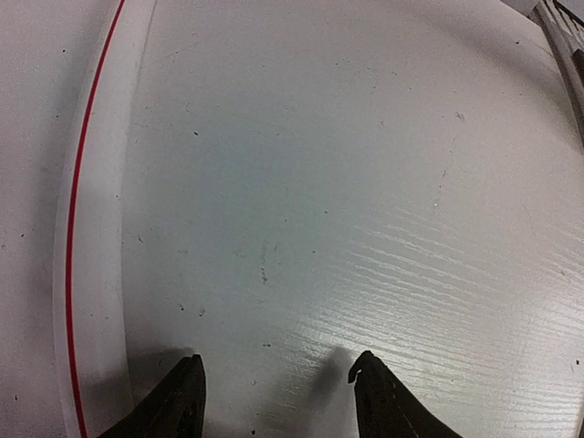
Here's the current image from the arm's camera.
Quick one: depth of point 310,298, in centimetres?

10.9 centimetres

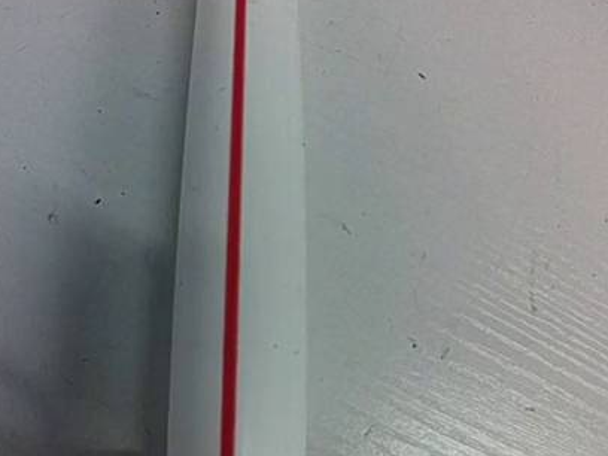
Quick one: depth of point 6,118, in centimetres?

12.7 centimetres

